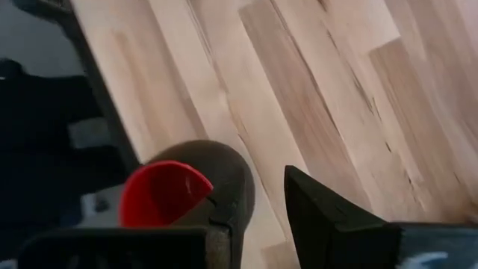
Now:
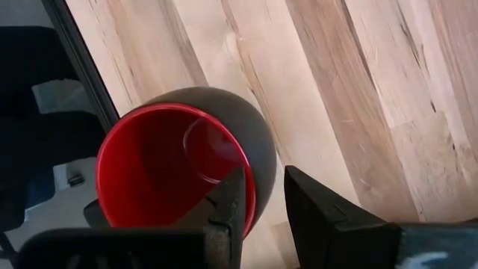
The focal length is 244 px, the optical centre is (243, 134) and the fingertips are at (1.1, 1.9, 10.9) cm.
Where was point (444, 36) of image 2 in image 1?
[390, 91]
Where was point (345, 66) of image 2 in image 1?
[313, 115]
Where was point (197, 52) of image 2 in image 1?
[197, 108]
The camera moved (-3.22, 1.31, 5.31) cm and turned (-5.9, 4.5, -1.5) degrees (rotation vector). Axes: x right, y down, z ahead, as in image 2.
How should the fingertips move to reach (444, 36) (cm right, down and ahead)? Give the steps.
Match in image 1: (390, 91)
Lens distortion: small
Without the rotation = (390, 91) rotated by (5.9, -4.5, 1.5) degrees = (369, 71)
Parallax in x = 369 - 444 = -75 px
Pixels from centre = 369 - 243 = 126 px
Depth = (focal length · move right - pixels from centre · move ahead) / parallax = (244 · (-3.22) - 126 · 5.31) / (-75) = (-785.68 - 669.06) / (-75) = -1454.74 / (-75) = 19.4 cm
Right of the camera ≈ 16.2 cm
Down from the camera ≈ -8.0 cm
Offset = (right, down, depth) - fingertips = (16.2, -8.0, 19.4) - (1.1, 1.9, 10.9) = (15.1, -9.9, 8.5) cm
Between the fingers? no
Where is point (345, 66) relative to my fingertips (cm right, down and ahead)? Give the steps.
Match in image 1: (313, 115)
Lens distortion: small
Without the rotation = (313, 115) rotated by (5.9, -4.5, 1.5) degrees = (294, 92)
Parallax in x = 294 - 345 = -51 px
Pixels from centre = 294 - 243 = 51 px
Depth = (focal length · move right - pixels from centre · move ahead) / parallax = (244 · (-3.22) - 51 · 5.31) / (-51) = (-785.68 - 270.81) / (-51) = -1056.49 / (-51) = 20.7 cm
Right of the camera = (x - centre x) · depth / focal length = (345 - 243) · 20.7 / 244 = 8.7 cm
Down from the camera = (y - centre y) · depth / focal length = (66 - 134) · 20.7 / 244 = -5.8 cm
Offset = (right, down, depth) - fingertips = (8.7, -5.8, 20.7) - (1.1, 1.9, 10.9) = (7.6, -7.7, 9.8) cm
Between the fingers? no
